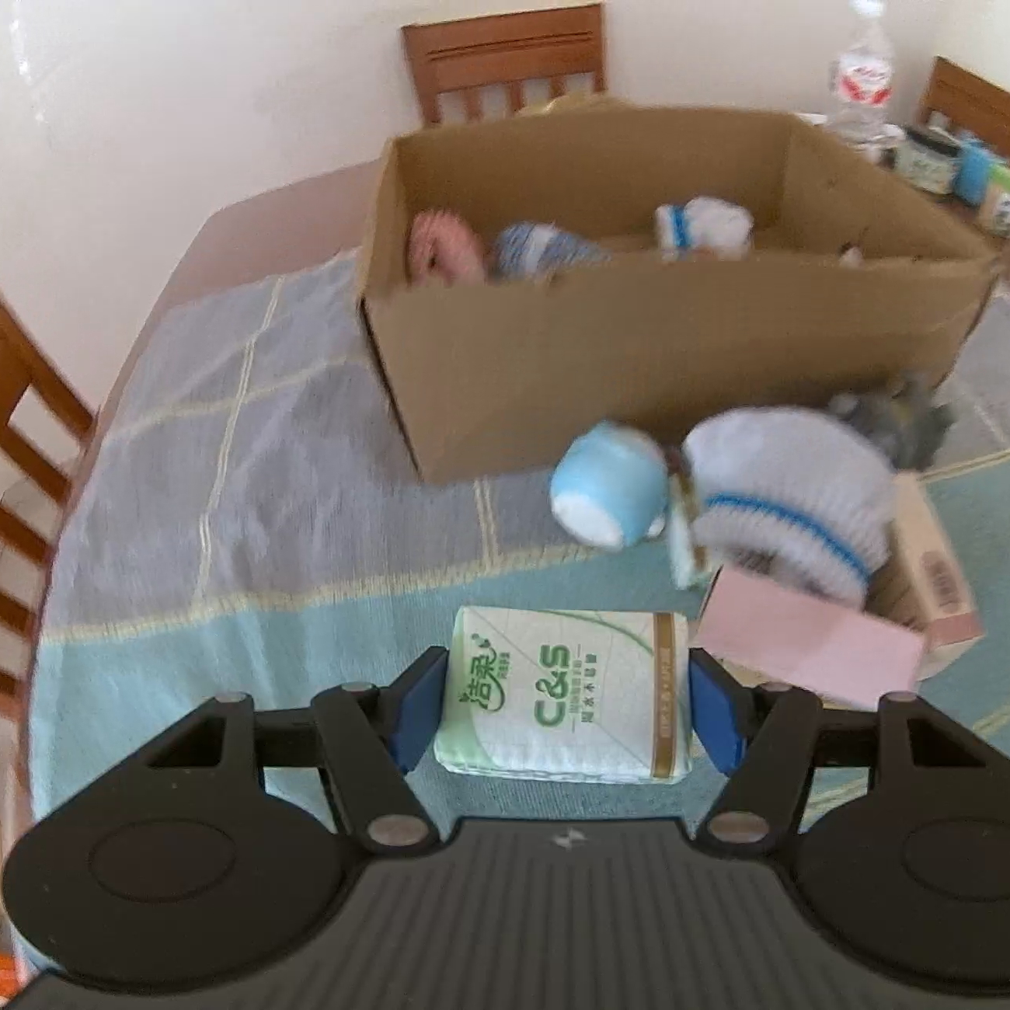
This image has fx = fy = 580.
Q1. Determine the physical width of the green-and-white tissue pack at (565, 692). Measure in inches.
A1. 2.2 in

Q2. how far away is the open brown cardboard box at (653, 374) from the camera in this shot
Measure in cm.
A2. 22.3 cm

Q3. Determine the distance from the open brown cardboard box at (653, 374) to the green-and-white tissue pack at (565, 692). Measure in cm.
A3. 14.1 cm

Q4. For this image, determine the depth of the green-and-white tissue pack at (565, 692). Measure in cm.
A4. 12.8 cm

